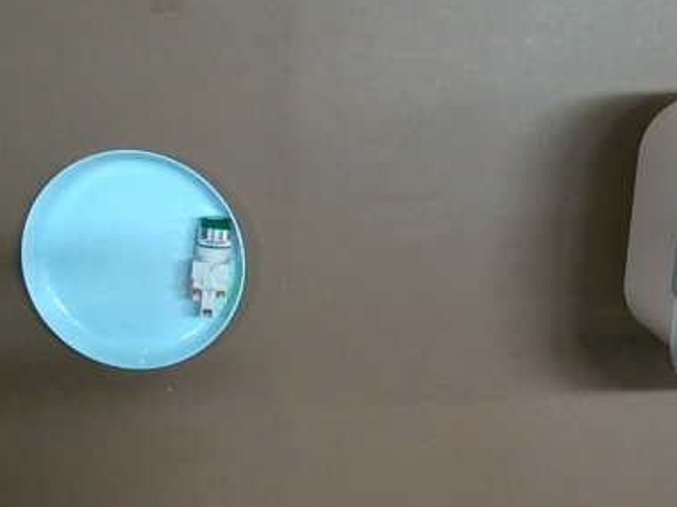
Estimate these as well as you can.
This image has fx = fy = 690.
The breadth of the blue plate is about 18.5 cm.
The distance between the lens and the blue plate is 57.8 cm.
